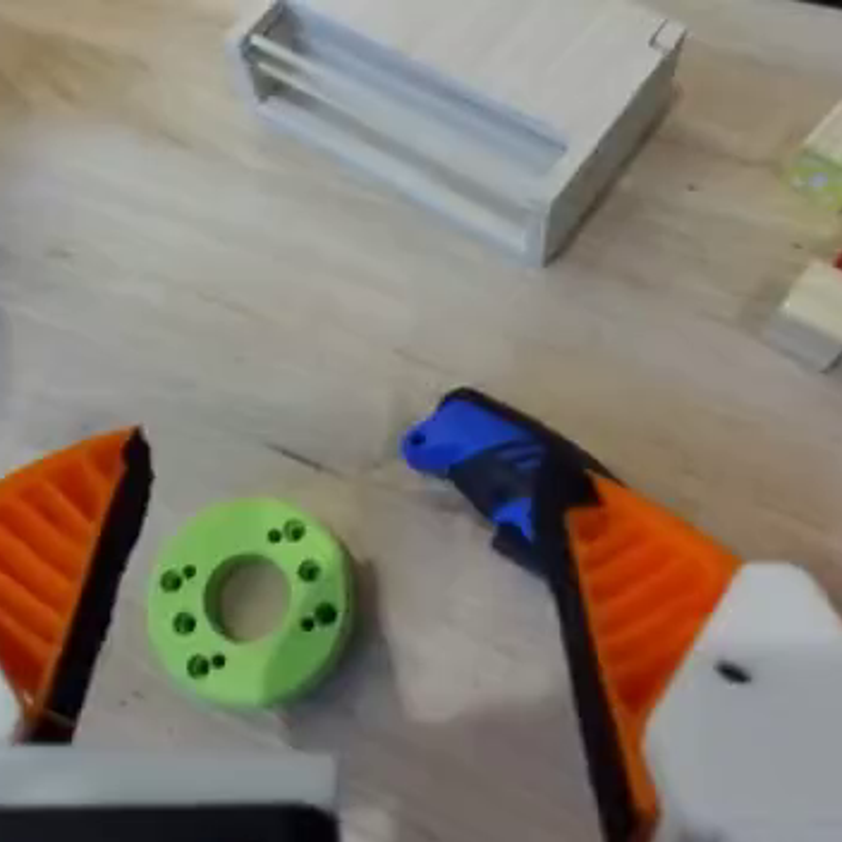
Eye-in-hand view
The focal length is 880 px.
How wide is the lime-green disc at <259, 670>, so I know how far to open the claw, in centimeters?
8.8 cm
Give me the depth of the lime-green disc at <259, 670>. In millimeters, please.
357 mm
